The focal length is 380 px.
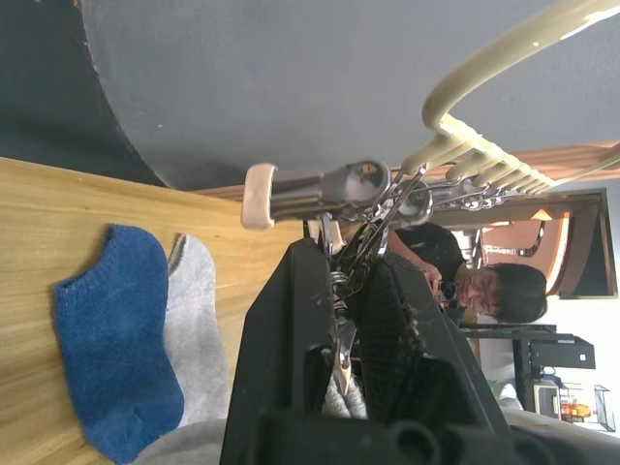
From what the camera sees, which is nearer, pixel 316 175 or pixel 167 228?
pixel 316 175

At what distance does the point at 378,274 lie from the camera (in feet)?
0.270

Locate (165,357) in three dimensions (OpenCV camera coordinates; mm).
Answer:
(-129, 107, 330)

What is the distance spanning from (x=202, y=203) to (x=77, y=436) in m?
0.223

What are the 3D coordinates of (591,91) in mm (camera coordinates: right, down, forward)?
(491, -253, 665)

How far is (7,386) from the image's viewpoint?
0.229 metres

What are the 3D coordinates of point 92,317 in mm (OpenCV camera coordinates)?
(-163, 61, 278)

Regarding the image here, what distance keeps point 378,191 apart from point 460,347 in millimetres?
41

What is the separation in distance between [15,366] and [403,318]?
0.271 meters

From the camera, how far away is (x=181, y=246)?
36.7cm

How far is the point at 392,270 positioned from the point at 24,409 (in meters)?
0.270

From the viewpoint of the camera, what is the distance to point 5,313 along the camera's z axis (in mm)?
236

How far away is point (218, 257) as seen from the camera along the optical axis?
16.72 inches

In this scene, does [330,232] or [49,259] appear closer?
[330,232]

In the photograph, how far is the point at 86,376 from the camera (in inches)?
10.49

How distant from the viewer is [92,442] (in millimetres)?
264

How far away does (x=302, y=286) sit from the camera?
0.071m

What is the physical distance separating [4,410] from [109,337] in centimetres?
7.4

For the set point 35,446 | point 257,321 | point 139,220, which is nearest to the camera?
point 257,321

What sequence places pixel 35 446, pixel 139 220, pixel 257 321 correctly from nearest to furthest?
1. pixel 257 321
2. pixel 35 446
3. pixel 139 220

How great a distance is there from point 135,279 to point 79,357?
0.071m

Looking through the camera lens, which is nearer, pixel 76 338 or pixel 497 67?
pixel 497 67

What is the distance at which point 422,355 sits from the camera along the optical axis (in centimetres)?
6.1
